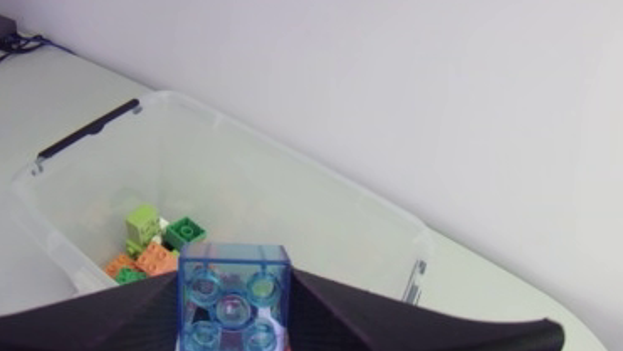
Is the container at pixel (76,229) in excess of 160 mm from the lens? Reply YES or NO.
YES.
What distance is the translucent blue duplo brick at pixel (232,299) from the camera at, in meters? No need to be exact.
Around 0.09 m.
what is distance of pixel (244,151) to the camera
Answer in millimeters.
Around 333 mm.
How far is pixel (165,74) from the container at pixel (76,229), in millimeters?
Around 418 mm.
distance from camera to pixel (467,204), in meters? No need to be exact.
Around 0.54 m.
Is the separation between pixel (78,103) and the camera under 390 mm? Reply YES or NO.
NO.
